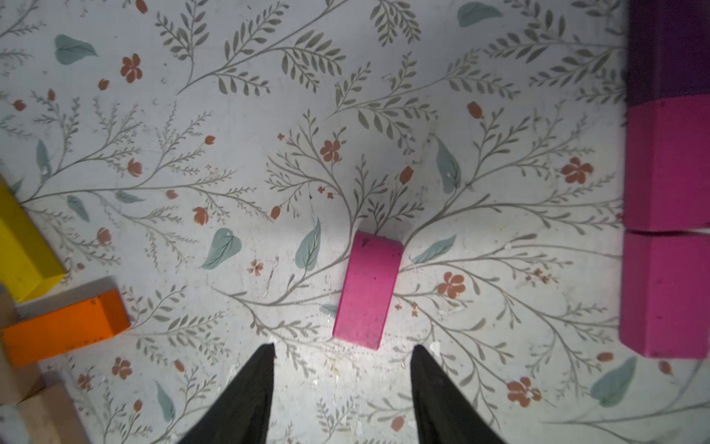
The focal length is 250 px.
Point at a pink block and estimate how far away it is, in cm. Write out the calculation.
Position in the image: (375, 255)
Edge pixels: (344, 285), (391, 295)
Apparent size = sqrt((391 - 344)^2 + (295 - 285)^2) = 48 px
Real size ≈ 2.8 cm
Depth = focal length * real size / apparent size = 250 * 2.8 / 48 = 14.6 cm
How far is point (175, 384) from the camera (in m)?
0.18
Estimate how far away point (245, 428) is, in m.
0.07
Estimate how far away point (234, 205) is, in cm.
16.5
